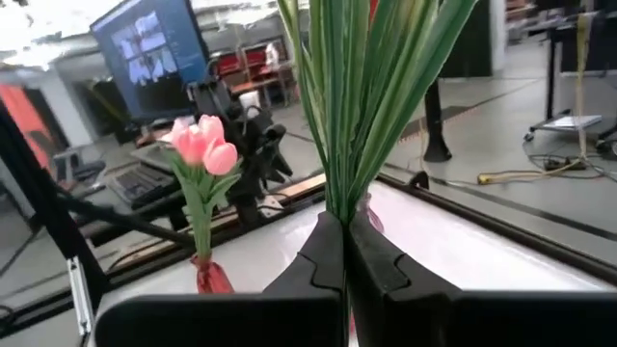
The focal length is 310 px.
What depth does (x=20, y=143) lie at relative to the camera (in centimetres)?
54.8

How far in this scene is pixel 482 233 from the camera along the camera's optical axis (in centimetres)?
58.6

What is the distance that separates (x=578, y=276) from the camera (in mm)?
445

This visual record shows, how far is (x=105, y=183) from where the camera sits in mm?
1234

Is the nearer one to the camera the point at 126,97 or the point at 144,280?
the point at 144,280

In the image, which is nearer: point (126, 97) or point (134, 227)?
point (134, 227)

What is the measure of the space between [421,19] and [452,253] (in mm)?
549

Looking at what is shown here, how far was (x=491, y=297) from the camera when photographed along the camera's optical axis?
0.035 m

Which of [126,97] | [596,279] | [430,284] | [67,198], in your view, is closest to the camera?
[430,284]

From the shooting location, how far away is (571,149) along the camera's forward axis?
2593 mm

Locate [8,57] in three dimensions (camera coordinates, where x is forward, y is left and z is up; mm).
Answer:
(3832, 3793, 1460)

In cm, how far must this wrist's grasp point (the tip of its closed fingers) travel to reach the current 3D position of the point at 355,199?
1.2

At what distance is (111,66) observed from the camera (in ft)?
4.289

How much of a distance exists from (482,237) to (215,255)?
1.849 ft

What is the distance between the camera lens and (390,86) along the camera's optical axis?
0.315ft

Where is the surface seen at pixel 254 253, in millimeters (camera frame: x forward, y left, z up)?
(693, 133, -174)

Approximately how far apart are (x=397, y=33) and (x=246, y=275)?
24.04 inches

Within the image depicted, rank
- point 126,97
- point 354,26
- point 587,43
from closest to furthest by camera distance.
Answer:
point 354,26
point 126,97
point 587,43

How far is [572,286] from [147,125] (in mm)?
1490

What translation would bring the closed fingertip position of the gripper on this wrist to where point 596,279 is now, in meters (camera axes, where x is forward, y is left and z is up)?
(0.325, -0.387, -0.128)

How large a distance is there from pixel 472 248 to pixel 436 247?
6.2 cm

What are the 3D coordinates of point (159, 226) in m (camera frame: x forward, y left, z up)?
(0.691, 0.344, -0.116)

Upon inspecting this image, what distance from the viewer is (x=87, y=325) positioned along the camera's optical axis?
22.51 inches

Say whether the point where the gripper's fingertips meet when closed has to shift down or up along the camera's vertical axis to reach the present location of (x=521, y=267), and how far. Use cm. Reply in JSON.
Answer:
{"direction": "down", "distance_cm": 12.7}

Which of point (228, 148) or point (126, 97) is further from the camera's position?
point (126, 97)

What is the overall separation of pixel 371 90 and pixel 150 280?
74.3cm

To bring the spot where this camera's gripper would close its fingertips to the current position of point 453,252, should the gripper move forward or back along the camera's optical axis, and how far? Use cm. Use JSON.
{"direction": "forward", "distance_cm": 45.1}
